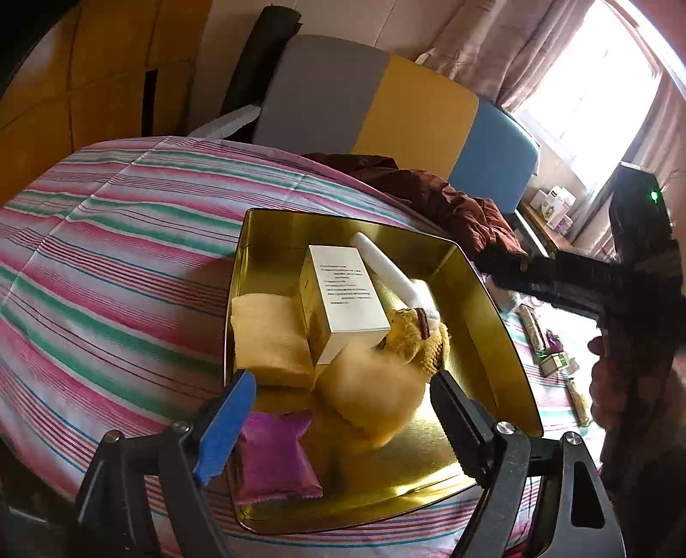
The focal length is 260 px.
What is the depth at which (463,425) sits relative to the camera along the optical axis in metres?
0.077

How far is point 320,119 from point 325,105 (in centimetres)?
5.4

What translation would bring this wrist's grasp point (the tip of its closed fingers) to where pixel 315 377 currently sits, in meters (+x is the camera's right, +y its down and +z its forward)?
(-0.019, 0.023, 0.059)

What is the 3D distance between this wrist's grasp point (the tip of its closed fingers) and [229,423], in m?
0.064

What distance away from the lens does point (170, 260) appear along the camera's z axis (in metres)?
0.239

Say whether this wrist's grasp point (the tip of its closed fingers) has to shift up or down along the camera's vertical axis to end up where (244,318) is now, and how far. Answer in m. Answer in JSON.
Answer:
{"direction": "up", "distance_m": 0.021}

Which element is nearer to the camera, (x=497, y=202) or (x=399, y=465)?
(x=399, y=465)

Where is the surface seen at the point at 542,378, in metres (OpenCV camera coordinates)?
(0.324, 0.126, 0.320)

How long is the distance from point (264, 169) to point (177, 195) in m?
0.164

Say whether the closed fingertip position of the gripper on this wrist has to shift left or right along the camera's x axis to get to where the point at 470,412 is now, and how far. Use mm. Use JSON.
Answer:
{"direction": "right", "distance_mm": 46}

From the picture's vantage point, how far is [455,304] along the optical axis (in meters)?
0.330

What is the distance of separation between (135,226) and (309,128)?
772mm

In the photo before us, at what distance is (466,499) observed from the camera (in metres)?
0.173

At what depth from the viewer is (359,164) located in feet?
1.904

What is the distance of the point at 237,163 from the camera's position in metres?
0.399

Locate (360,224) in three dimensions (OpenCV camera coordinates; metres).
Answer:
(0.022, -0.089, 0.298)

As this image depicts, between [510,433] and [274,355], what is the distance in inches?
5.91

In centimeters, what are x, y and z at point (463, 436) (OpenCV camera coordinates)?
(4.3, 4.8, 7.6)

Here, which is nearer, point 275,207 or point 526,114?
point 275,207

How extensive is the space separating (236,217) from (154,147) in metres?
0.334

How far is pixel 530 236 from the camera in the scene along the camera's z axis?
2.777 feet

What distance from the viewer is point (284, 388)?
7.90 inches

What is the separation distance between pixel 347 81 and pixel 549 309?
939mm

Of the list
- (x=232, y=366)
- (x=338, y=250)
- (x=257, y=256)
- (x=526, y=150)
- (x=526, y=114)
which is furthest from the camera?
(x=526, y=114)

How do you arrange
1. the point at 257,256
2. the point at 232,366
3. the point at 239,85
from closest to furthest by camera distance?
the point at 232,366 < the point at 257,256 < the point at 239,85

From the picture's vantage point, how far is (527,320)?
38.5cm

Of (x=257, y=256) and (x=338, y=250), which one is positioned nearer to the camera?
(x=338, y=250)
